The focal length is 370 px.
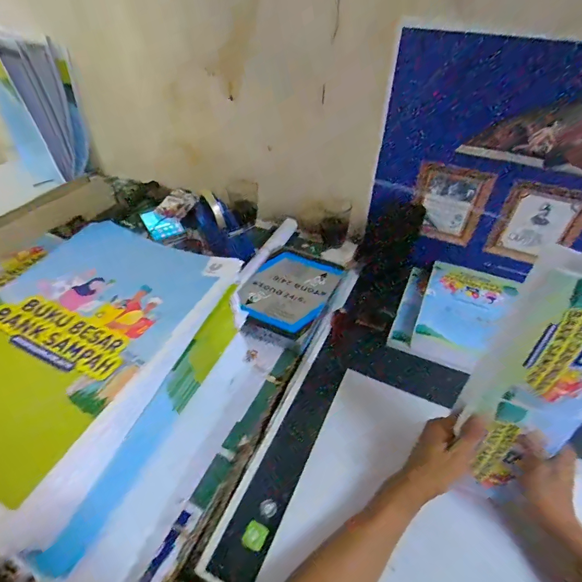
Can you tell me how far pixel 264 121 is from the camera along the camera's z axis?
2.387ft

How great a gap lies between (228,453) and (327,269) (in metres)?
0.35

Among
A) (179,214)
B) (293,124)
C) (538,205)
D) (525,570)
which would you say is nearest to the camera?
(525,570)

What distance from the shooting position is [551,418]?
0.39m

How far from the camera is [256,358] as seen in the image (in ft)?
1.88

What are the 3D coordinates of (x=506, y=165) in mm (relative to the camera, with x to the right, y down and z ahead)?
(327, -190, 564)

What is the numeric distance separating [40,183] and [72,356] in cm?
82.5

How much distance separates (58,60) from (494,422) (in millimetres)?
1130

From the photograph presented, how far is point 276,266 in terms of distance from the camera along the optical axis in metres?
0.68

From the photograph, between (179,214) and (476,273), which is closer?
(476,273)

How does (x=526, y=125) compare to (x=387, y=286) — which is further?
(x=387, y=286)

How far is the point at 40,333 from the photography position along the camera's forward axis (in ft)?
1.27

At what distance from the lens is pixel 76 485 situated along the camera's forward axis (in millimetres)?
291

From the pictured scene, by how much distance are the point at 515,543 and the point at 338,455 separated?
22.4cm

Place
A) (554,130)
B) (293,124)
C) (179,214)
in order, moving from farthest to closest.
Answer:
(179,214) → (293,124) → (554,130)

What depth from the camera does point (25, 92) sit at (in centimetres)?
83.3

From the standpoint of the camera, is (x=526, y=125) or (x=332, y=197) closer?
(x=526, y=125)

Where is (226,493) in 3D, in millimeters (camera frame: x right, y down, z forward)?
(-80, 249, 457)

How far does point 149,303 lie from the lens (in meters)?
0.41

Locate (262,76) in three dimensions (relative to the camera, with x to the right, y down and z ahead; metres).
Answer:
(-0.053, -0.398, 0.690)

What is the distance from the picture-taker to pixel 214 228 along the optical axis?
2.445 feet

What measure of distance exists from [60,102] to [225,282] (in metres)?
0.81

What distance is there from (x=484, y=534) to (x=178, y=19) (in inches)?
36.00
